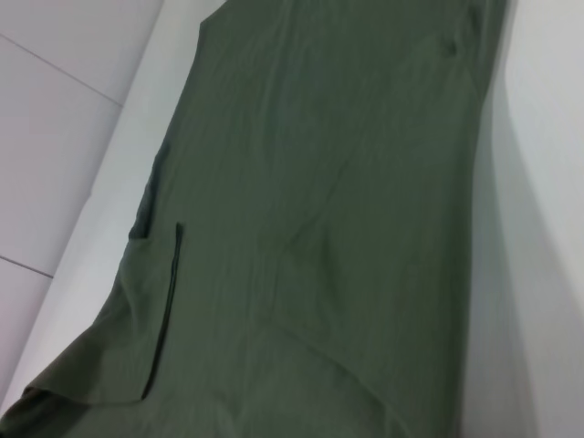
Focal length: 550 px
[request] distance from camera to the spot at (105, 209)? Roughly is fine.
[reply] Roughly 88cm from the viewpoint.
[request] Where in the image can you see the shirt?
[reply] (347, 210)
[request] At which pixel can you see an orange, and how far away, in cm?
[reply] The camera can't see the orange from here.
